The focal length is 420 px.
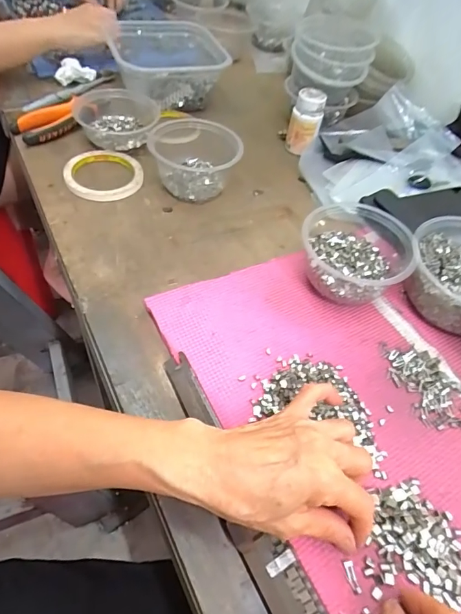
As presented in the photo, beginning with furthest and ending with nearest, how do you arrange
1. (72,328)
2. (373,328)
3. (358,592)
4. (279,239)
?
(72,328) → (279,239) → (373,328) → (358,592)

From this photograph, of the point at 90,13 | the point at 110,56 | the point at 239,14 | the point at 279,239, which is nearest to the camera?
the point at 279,239

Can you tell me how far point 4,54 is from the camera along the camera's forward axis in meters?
0.607

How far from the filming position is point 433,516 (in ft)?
1.033

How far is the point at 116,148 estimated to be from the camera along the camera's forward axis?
0.564m

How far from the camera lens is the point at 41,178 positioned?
1.713 ft

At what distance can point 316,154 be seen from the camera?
61.9cm

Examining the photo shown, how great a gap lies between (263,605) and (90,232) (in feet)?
1.306

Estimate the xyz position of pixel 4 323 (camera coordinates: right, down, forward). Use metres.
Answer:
(-0.482, 0.035, 0.889)

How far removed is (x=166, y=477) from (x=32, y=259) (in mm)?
1097

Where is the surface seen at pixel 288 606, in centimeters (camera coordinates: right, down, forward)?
(3.7, 19.4, 26.9)

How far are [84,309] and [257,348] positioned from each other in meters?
0.176

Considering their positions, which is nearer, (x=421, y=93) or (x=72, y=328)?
(x=421, y=93)

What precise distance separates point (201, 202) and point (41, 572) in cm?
46.0

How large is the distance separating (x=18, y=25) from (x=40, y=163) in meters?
0.217

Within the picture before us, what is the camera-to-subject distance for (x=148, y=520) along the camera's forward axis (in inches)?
36.73

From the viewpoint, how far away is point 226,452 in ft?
0.882

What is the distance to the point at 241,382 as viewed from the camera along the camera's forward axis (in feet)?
1.223

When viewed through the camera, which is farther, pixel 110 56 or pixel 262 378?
pixel 110 56

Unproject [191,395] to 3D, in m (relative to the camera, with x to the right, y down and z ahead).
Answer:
(-0.034, 0.076, 0.357)

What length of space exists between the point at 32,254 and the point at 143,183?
0.804 meters

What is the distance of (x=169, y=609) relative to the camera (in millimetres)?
474

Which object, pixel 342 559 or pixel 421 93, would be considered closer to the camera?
pixel 342 559
